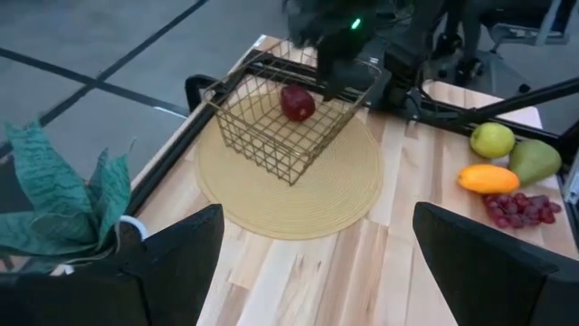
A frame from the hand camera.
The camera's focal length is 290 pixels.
> Which is farther out, the apple at pixel (x=297, y=102) or the spot at pixel (x=243, y=258)?
the apple at pixel (x=297, y=102)
> Could you figure out which of the spot at pixel (x=306, y=220) and the spot at pixel (x=161, y=127) is farther away?
the spot at pixel (x=161, y=127)
> From this vantage point, how far off is the spot at pixel (x=171, y=18)?
271.7 cm
> need distance the apple at pixel (x=297, y=102) to the spot at pixel (x=306, y=220)
24.8 cm
> Depth to the spot at pixel (x=396, y=90), please.
65.1 cm
> I'm wondering how far the spot at pixel (x=161, y=127) is from the spot at pixel (x=396, y=90).
159.2 cm
> Of the two, the spot at pixel (x=529, y=85) and the spot at pixel (x=206, y=117), which is closest to the camera?
the spot at pixel (x=206, y=117)
